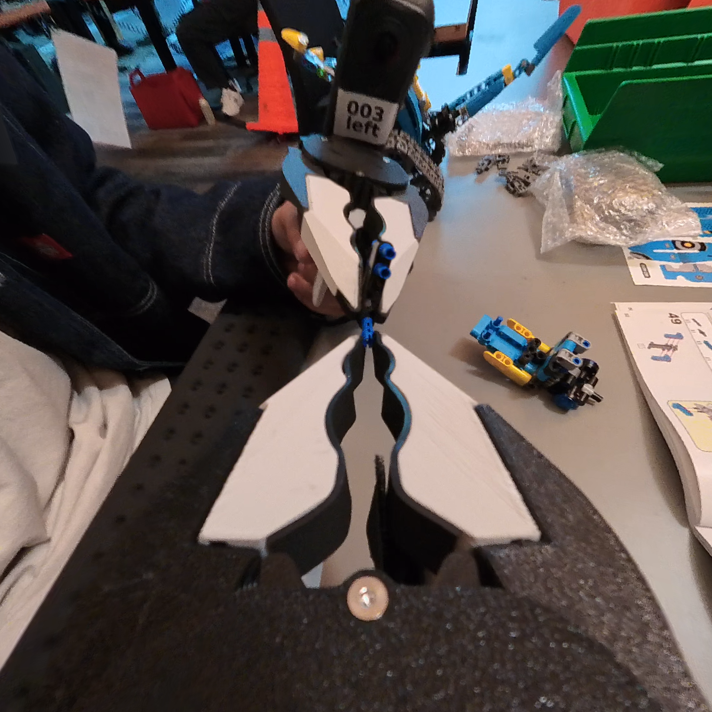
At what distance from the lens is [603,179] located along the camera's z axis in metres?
0.34

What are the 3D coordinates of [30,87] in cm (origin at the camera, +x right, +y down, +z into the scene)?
(-25.4, -20.9, 30.1)

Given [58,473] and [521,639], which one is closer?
[521,639]

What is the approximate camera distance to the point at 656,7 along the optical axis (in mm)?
446

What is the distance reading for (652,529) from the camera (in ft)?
0.64

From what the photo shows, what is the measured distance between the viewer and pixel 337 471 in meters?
0.07

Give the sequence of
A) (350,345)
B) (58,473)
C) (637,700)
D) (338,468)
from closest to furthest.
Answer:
(637,700) < (338,468) < (350,345) < (58,473)

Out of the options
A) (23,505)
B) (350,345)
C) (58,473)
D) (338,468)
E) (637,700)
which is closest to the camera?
(637,700)

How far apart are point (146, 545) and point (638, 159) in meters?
0.51

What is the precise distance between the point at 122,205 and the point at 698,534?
0.52 meters

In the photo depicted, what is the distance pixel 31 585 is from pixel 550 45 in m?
0.62

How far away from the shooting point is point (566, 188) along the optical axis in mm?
350

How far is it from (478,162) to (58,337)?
20.26 inches

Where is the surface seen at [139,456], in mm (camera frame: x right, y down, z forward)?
(-156, 74, 258)

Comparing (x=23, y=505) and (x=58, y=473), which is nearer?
(x=23, y=505)

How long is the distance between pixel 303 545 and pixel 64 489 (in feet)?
1.07

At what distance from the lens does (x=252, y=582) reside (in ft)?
0.19

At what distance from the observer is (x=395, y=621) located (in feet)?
0.15

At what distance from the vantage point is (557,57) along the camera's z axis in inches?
26.12

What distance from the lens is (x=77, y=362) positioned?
37.6 cm

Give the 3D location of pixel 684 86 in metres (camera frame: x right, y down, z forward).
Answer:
(0.298, -0.242, 0.317)

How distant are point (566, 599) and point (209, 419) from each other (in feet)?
0.85
